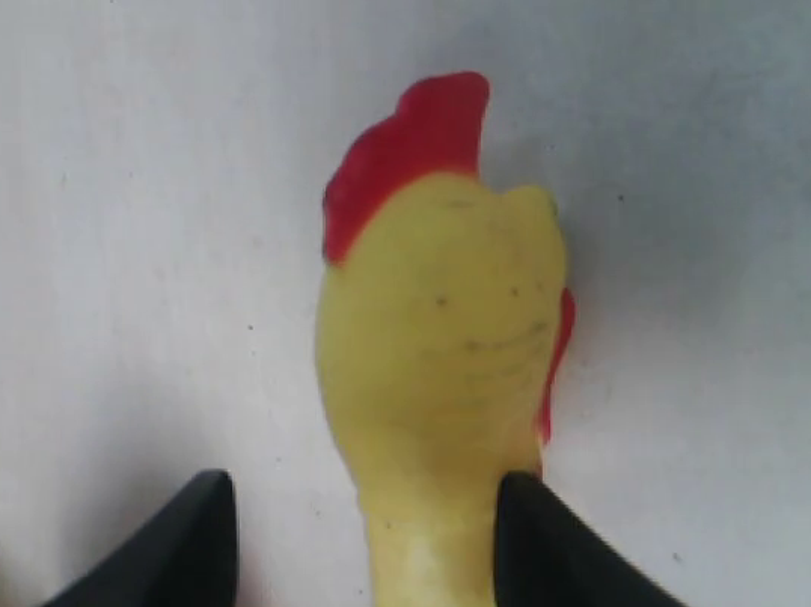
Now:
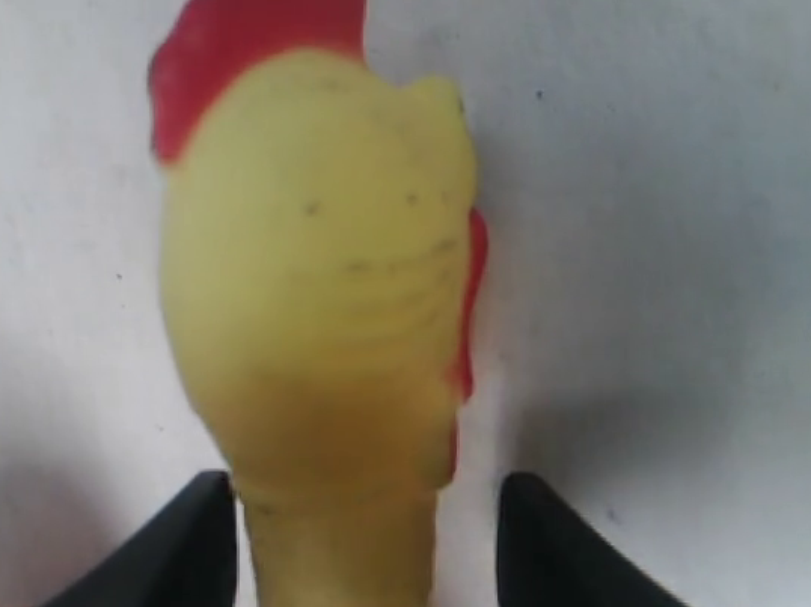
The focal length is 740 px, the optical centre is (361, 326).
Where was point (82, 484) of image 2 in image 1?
hidden
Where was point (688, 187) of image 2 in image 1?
[746, 281]
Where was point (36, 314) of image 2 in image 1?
[178, 354]
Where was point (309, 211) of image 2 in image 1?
[440, 302]
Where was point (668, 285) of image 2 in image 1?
[727, 362]
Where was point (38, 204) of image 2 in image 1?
[186, 263]
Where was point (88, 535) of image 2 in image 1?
hidden
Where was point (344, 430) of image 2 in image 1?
[457, 471]
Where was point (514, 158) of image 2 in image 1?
[596, 249]
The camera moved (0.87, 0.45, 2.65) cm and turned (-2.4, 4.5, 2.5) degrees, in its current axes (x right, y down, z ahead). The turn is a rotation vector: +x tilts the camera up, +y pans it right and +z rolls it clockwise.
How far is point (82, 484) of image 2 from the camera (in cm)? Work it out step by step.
Match in image 1: hidden, so can't triangulate
Estimated depth ~ 16.7 cm
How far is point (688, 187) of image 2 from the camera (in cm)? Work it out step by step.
Match in image 1: (746, 281)
Lens distortion: small
Without the rotation = (746, 281) rotated by (2.4, -4.5, -2.5) degrees = (673, 237)
Shift in y = 237 - 187 = 50 px
Pixels from centre = 237 - 326 = -89 px
Depth = (focal length * move down - pixels from centre * move ahead) / shift = (740 * 0.45 - (-89) * 2.65) / 50 = (333 - (-235.85)) / 50 = 568.85 / 50 = 11.4 cm
